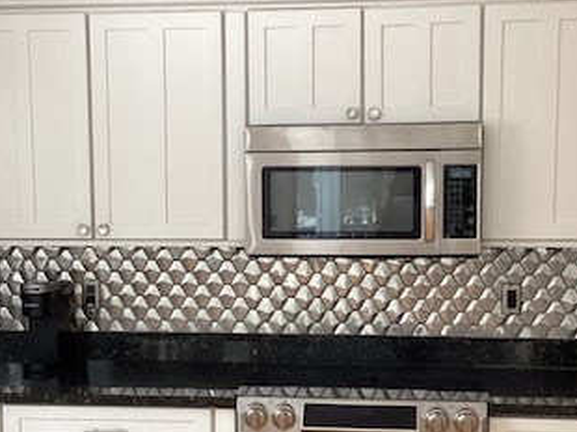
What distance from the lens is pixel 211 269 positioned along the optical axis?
3.69 metres

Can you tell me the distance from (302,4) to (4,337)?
1684 millimetres

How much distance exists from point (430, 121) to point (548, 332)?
2.95 feet

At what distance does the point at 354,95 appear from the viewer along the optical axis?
332cm

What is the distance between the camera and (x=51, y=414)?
3143mm

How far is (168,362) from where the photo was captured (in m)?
3.67

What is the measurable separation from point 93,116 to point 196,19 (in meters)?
0.48

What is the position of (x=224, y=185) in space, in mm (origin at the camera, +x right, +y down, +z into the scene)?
(-218, -103, 3389)

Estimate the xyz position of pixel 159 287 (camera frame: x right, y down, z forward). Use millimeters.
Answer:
(-486, 270, 3715)

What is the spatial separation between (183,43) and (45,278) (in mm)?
1059

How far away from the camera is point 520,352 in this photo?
3.55m

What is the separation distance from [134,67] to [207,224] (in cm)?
58

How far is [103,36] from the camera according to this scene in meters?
3.40

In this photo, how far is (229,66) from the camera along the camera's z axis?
3358mm

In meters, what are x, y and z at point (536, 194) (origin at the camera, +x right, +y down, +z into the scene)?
(0.81, -0.07, 3.27)

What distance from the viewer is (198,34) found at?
11.1ft

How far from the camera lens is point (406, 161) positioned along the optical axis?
3.20m

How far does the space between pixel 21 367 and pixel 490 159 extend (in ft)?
5.88
